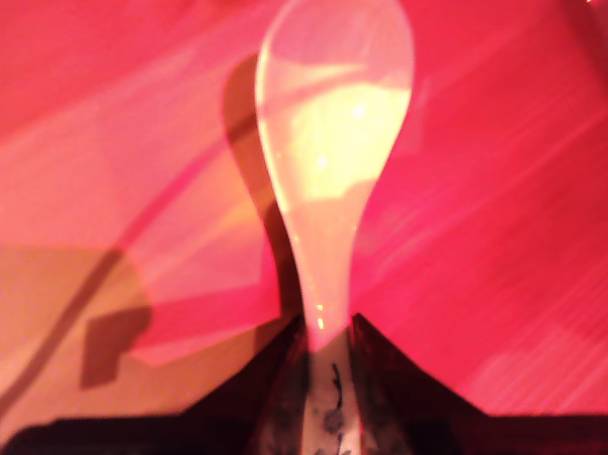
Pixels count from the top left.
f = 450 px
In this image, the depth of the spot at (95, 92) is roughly 5.2 inches.
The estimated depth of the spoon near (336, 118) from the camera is 5.5 inches.
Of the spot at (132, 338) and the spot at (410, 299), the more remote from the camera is the spot at (410, 299).
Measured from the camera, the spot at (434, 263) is 6.3 inches away.
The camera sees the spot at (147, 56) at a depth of 5.4 inches.
